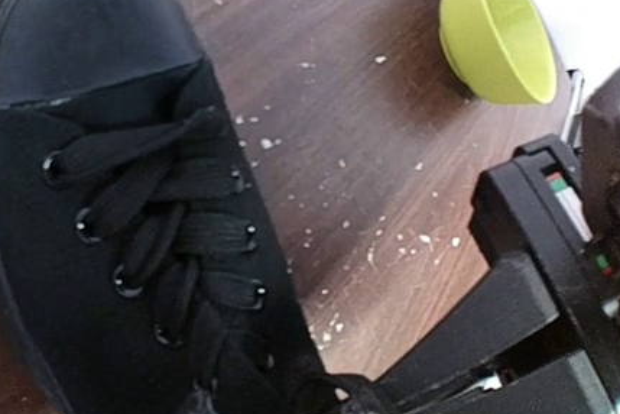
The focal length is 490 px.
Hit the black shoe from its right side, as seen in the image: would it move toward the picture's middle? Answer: no
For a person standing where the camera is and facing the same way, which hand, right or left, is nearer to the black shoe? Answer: left
